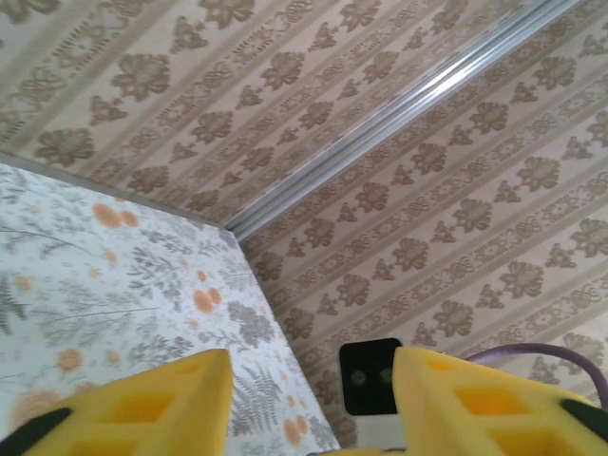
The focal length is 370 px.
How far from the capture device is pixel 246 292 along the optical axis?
701 mm

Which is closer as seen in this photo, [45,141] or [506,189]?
[45,141]

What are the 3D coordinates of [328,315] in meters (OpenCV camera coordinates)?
(0.043, 0.178, 0.757)

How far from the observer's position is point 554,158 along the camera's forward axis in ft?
2.16

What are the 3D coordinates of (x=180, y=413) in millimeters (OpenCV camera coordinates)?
(-22, 32, 62)

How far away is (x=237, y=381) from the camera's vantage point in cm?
51.6

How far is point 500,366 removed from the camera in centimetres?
63.3

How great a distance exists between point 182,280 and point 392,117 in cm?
51.8

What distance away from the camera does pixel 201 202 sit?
722 millimetres

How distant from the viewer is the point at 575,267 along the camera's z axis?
62.0 cm

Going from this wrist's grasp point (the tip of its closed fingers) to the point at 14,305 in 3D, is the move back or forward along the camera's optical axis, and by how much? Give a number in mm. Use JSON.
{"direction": "forward", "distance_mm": 220}

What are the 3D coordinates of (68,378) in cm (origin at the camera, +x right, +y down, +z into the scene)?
(-20.6, 13.0, 31.7)

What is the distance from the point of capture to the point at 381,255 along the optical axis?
741mm

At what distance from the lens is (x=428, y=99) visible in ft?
2.45

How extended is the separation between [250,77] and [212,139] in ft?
0.40

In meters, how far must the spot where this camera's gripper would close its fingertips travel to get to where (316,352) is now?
0.69

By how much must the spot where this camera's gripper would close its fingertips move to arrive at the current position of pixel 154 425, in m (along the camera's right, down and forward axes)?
(-0.027, -0.002, -0.034)

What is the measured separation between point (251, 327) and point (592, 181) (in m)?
0.64

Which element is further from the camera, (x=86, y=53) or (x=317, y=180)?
(x=317, y=180)

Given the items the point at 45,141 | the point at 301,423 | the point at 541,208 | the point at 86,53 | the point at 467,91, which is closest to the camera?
the point at 86,53

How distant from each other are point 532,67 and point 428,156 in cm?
25.0

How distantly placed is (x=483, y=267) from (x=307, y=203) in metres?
0.37

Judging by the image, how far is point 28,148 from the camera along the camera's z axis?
436 millimetres

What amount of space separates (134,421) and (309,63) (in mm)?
556

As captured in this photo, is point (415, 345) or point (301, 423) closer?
point (301, 423)

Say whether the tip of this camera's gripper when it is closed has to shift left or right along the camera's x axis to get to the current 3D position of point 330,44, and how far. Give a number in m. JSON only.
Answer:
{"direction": "right", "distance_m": 0.031}

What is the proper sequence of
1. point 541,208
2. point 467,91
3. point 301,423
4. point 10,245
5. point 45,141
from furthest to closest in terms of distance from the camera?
point 467,91 > point 541,208 > point 301,423 > point 45,141 > point 10,245
